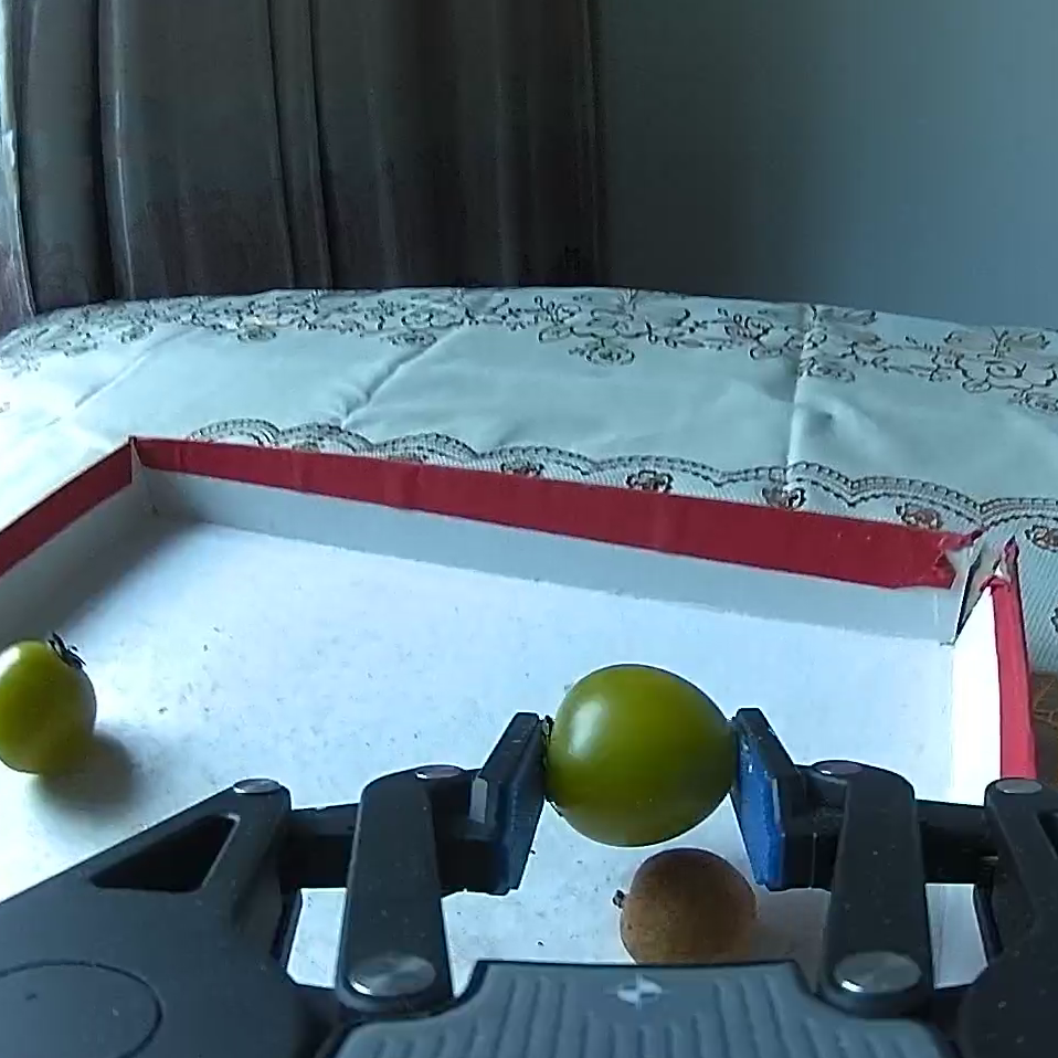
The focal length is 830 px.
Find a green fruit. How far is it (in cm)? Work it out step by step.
Location: (641, 753)
Opposite edges: (640, 665), (640, 845)
Size in the image = 845 − 665 = 180 px
True size ≈ 2.9 cm
Depth = focal length × true size / size in the image = 830 × 2.9 / 180 = 13.4 cm
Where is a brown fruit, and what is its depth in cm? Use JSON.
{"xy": [689, 902], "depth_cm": 13.8}
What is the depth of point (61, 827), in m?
0.167
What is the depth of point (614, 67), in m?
1.101
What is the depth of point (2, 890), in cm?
14.7
